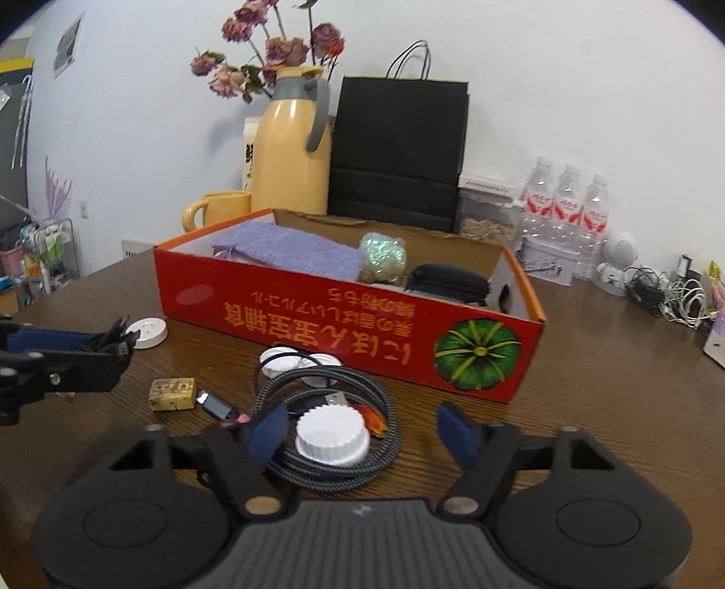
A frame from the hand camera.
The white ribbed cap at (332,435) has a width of 4 centimetres.
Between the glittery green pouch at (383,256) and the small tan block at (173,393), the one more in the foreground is the small tan block.
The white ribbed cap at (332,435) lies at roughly 17 centimetres from the camera.
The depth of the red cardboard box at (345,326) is 24 centimetres.
